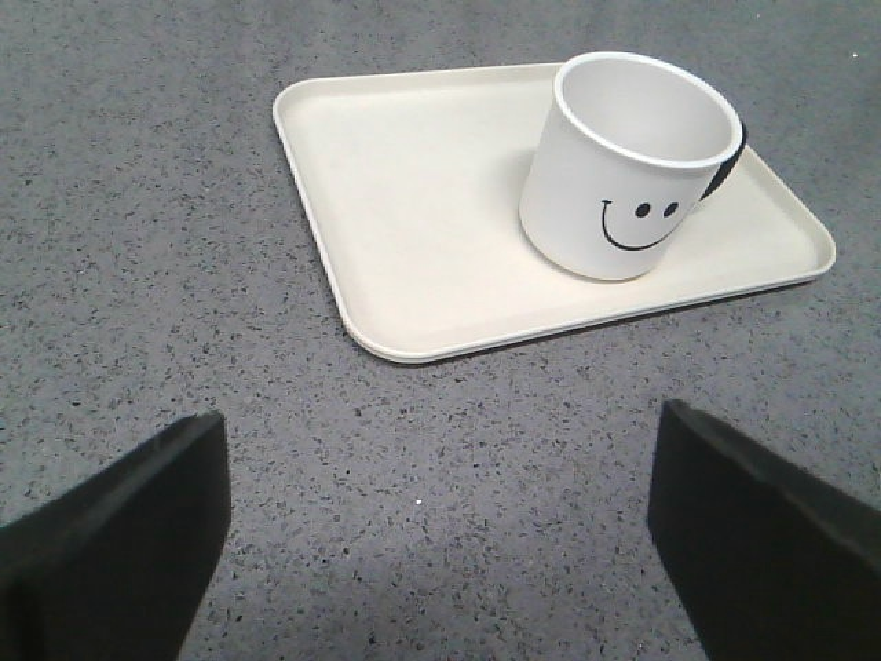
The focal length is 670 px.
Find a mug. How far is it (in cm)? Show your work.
Location: (640, 138)
Edges: (603, 278), (663, 62)
Size in the image = √((663 - 603)² + (278 - 62)²) = 224 px
True size ≈ 11.7 cm
Depth = focal length × true size / size in the image = 670 × 11.7 / 224 = 35.0 cm
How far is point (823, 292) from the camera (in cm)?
39.4
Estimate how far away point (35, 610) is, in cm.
6.2
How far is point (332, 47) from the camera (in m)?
0.477
